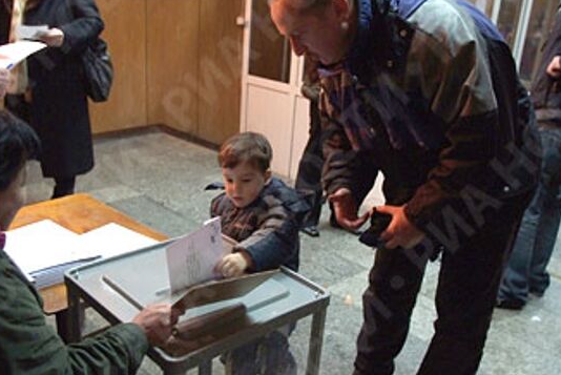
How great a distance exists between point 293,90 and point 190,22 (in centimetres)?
135

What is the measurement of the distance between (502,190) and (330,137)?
1.73ft

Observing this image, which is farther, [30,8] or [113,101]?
[113,101]

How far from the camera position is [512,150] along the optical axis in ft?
4.97

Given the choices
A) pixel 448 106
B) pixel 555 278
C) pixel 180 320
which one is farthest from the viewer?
pixel 555 278

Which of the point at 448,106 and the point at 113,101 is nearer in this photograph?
the point at 448,106

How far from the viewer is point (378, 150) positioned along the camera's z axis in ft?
5.32

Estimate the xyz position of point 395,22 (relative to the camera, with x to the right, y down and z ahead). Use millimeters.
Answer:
(255, -367, 1390)

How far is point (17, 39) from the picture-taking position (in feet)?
7.87

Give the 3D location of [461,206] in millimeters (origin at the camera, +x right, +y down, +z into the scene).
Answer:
(424, 45, 1455)

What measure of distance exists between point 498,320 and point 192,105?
3382 mm

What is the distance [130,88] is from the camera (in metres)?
4.85

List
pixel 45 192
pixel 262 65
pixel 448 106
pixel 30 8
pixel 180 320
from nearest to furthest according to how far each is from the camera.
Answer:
pixel 180 320, pixel 448 106, pixel 30 8, pixel 45 192, pixel 262 65

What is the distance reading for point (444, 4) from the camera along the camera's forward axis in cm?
139

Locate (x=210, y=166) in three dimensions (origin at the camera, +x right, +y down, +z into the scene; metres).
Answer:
(-0.50, -0.15, 4.31)

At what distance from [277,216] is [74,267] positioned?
0.52 meters

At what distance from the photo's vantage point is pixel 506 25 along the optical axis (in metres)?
4.34

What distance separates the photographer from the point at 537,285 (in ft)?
9.49

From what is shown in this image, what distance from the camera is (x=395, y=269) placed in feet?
6.01

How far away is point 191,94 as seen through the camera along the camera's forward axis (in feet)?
17.1

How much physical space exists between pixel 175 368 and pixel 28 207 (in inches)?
39.5

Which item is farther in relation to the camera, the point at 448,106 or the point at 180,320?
the point at 448,106

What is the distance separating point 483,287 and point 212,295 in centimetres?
81
